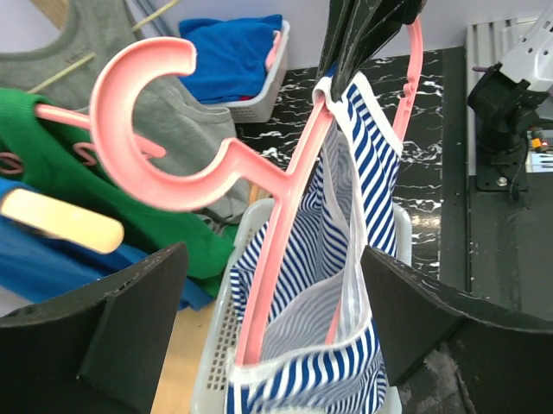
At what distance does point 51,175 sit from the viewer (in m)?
0.31

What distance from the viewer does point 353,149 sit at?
0.752 ft

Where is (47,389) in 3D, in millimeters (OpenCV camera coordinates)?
(-43, 34, 62)

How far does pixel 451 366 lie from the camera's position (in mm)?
74

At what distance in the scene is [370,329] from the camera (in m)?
0.21

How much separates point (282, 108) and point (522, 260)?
56.7 centimetres

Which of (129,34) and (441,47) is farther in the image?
(441,47)

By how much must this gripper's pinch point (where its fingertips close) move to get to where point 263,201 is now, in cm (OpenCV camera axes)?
(-2.1, -3.4, 41.4)

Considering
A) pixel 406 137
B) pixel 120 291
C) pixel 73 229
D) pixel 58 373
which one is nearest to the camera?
pixel 58 373

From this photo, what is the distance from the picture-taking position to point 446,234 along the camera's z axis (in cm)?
54.3

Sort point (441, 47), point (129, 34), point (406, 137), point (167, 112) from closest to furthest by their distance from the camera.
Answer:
point (129, 34) → point (167, 112) → point (406, 137) → point (441, 47)

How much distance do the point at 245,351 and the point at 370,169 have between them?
149mm

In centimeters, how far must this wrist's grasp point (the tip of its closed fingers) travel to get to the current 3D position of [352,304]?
8.6

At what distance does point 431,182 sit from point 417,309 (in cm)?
55.5

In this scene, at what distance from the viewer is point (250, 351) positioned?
197 millimetres

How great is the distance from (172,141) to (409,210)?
0.41 meters

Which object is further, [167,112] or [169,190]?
[167,112]

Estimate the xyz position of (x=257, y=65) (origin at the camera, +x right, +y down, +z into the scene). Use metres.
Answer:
(-0.046, -0.322, 0.743)

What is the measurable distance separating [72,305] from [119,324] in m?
0.01

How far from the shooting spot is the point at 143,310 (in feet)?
0.33

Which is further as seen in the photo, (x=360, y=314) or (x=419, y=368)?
(x=360, y=314)

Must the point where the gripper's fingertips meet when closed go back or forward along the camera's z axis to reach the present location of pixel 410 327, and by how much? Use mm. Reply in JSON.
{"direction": "back", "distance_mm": 53}

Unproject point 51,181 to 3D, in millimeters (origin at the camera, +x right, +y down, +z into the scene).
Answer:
(-218, -28, 321)

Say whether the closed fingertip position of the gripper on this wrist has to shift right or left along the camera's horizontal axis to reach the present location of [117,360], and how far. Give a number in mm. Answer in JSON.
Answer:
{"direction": "left", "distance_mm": 39}

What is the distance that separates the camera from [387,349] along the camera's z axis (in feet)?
0.38

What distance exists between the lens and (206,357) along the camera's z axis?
18.66 inches
